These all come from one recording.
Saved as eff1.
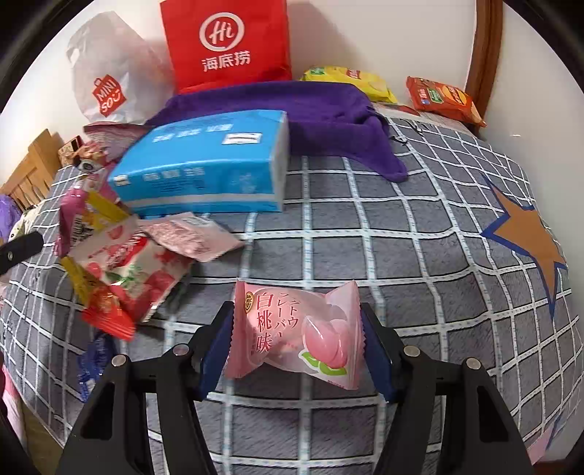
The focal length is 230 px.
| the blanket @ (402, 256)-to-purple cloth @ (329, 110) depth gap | 13.9 cm. |
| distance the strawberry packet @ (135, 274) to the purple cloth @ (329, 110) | 32.0 cm. |
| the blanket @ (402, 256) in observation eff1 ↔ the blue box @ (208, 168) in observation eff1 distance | 14.8 cm. |
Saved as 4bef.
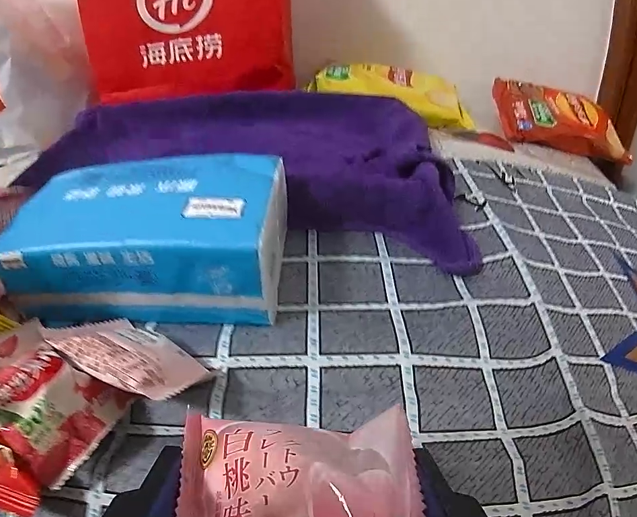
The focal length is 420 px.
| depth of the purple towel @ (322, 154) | 35.0 cm. |
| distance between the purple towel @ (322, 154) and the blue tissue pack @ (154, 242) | 21.1 cm. |
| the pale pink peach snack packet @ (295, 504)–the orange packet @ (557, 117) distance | 53.3 cm. |
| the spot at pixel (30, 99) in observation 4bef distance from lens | 38.2 cm. |
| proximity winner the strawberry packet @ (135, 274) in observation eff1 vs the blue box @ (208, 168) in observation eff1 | The strawberry packet. |
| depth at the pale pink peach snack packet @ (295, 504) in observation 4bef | 8.5 cm. |
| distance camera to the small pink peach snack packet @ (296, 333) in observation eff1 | 9.4 cm. |
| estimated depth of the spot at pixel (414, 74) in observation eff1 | 36.2 cm. |
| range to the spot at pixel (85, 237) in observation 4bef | 17.4 cm. |
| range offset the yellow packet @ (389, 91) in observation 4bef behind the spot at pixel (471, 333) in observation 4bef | 23.3 cm. |
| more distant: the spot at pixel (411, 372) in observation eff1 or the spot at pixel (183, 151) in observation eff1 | The spot at pixel (183, 151) in observation eff1. |
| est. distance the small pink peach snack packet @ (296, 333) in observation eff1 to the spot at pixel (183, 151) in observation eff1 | 14.6 cm. |
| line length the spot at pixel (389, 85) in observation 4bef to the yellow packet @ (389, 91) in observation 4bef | 1.2 cm. |
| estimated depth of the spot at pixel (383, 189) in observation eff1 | 18.9 cm. |
